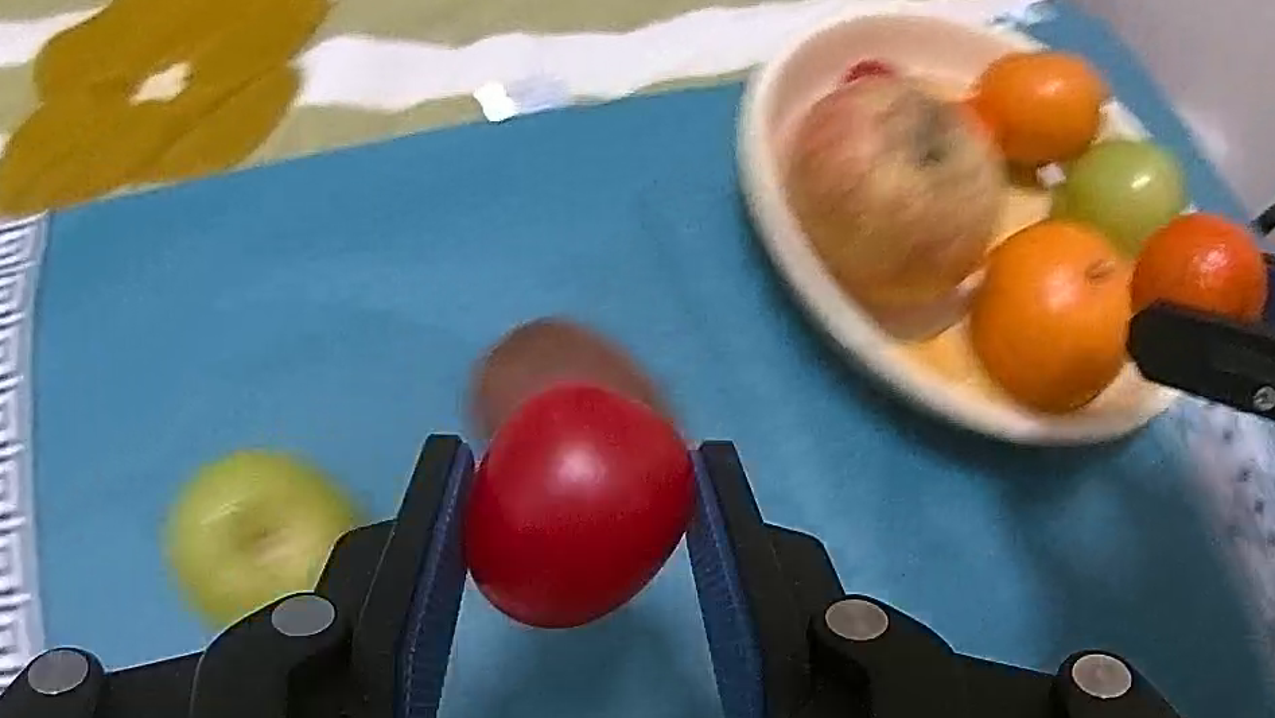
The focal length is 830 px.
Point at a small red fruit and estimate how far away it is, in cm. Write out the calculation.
Position in the image: (583, 481)
Edges: (483, 463), (668, 556)
Apparent size = sqrt((668 - 483)^2 + (556 - 463)^2) = 207 px
Real size ≈ 2.8 cm
Depth = focal length * real size / apparent size = 830 * 2.8 / 207 = 11.2 cm
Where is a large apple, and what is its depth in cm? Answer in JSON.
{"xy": [897, 182], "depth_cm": 22.3}
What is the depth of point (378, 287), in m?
0.270
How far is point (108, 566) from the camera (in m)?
0.203
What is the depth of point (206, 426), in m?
0.234
